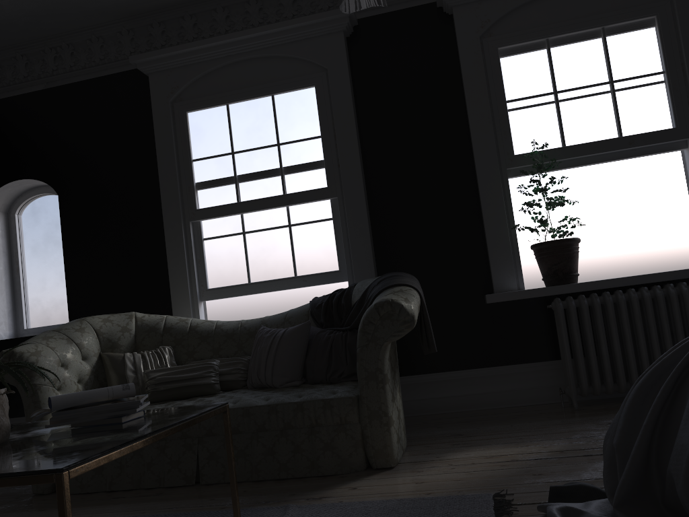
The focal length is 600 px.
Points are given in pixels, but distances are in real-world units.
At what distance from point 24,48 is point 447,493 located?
18.7 feet

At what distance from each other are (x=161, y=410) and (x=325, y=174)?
3.04 m

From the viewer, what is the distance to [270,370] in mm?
4058

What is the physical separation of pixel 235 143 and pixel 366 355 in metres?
2.76

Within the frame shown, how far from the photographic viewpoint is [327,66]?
16.9 ft

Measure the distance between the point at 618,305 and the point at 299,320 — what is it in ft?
7.79

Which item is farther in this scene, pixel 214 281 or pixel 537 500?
pixel 214 281

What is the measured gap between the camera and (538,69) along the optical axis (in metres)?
4.84

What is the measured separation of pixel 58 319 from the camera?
6051mm

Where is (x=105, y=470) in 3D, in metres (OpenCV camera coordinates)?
(-1.47, 1.23, 3.67)

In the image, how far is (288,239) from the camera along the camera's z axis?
5.23 meters

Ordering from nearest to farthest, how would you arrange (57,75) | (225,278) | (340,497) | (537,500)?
(537,500)
(340,497)
(225,278)
(57,75)

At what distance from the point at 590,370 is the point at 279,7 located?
405 centimetres

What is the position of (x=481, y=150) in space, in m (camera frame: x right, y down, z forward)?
(1.11, -0.97, 4.84)

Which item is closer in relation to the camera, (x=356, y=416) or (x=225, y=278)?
(x=356, y=416)

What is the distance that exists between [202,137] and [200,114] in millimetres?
219

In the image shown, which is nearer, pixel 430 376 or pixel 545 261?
pixel 545 261

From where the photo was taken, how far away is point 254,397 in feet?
12.4

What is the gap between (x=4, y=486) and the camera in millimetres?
1549

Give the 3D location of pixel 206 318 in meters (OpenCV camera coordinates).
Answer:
(-1.32, 0.46, 5.71)

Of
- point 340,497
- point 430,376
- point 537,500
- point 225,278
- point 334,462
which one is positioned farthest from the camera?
point 225,278

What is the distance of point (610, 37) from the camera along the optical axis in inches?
187

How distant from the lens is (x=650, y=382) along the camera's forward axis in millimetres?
2234
